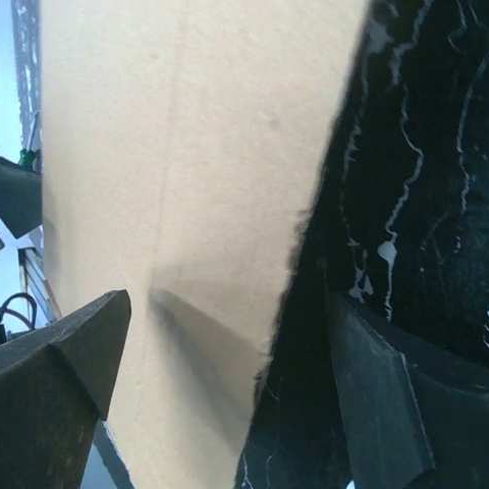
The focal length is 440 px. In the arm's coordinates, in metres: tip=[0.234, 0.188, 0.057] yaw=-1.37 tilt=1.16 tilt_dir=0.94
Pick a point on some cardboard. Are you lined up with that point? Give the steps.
Cardboard: pixel (195, 86)
Where the gripper would land, going straight down: (225, 301)
Offset right in the image ≈ 0.013 m (measured parallel to the ground, though from here the point appears left of the landing spot)
Offset up in the image ≈ 0.066 m
Image right, in the arm's axes = (cos(yaw), sin(yaw)) = (cos(-1.37), sin(-1.37)) = (0.199, -0.980)
Image up, in the arm's axes = (-sin(yaw), cos(yaw)) = (0.980, 0.199)
Move = offset right * image right + offset up * image up = 0.013 * (0.199, -0.980) + 0.066 * (0.980, 0.199) = (0.067, 0.000) m
Target = tip + move = (0.234, 0.188) + (0.067, 0.000) = (0.301, 0.188) m
Length of the move = sqrt(0.067^2 + 0.000^2) = 0.067 m
Lined up (within 0.02 m)? 0.067 >= 0.02, so no
